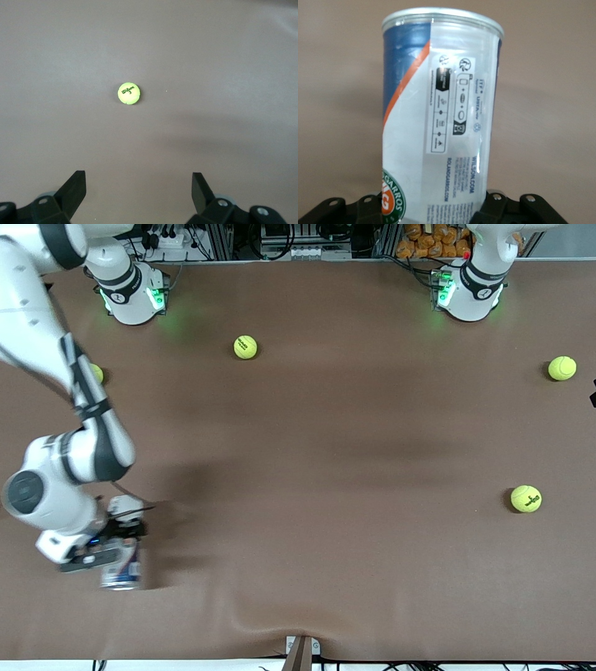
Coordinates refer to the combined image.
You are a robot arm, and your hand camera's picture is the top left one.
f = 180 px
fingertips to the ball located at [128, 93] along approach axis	390 millimeters
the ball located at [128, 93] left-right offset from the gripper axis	left: 54 millimeters
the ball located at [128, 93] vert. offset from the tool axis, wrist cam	up: 90 millimeters
